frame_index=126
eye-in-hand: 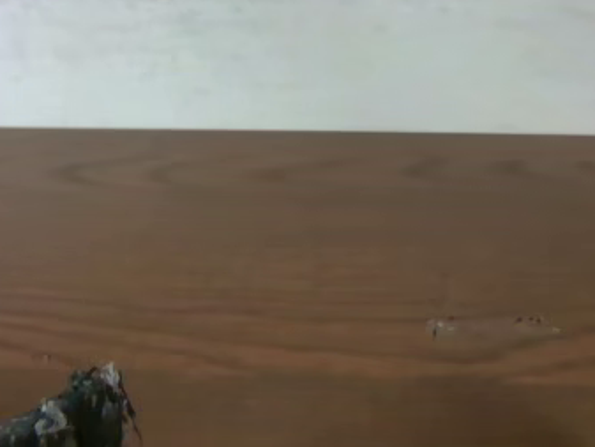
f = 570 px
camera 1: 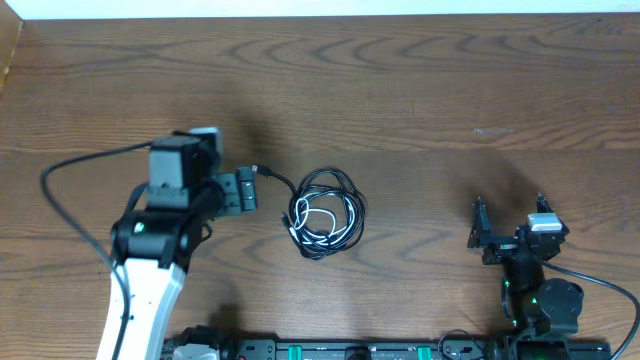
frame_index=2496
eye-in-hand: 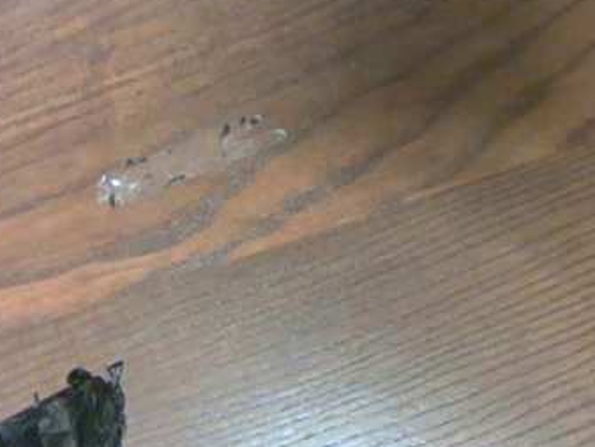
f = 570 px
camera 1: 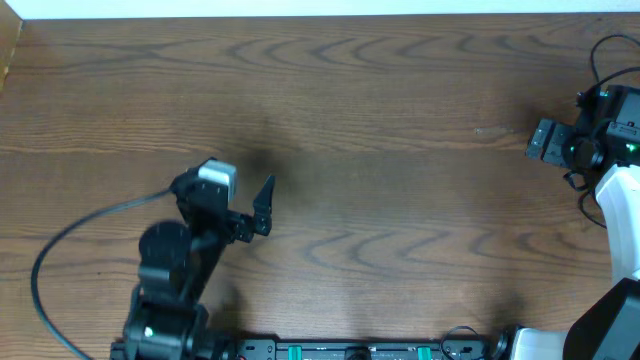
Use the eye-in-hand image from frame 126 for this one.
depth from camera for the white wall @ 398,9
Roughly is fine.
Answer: around 0.54 meters
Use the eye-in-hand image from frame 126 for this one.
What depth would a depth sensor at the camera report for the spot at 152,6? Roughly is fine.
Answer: around 0.59 meters
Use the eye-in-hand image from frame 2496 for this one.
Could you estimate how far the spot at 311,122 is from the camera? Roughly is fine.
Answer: around 0.24 meters
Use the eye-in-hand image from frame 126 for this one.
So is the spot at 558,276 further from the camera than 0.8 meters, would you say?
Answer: nope
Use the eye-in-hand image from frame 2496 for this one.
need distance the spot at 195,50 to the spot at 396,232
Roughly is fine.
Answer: around 0.11 meters
